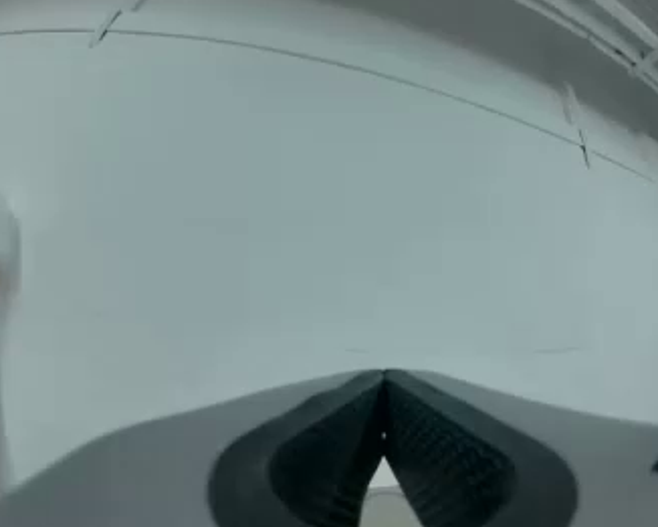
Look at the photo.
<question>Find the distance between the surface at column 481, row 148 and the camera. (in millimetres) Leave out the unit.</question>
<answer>981</answer>
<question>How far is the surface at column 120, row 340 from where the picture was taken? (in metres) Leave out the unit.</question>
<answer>0.70</answer>
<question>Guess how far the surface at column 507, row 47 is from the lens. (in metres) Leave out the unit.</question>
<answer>1.19</answer>
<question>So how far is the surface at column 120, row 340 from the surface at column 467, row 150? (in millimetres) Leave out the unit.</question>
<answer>1203</answer>
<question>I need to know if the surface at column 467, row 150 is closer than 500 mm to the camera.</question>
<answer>No</answer>
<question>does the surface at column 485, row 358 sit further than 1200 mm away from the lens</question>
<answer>No</answer>
